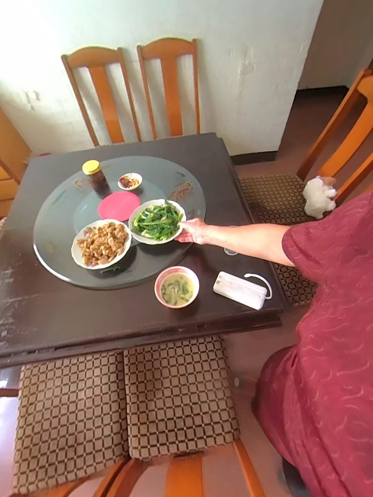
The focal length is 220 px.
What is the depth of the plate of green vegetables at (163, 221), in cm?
81.1
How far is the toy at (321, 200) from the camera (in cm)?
120.6
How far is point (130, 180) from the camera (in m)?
0.95
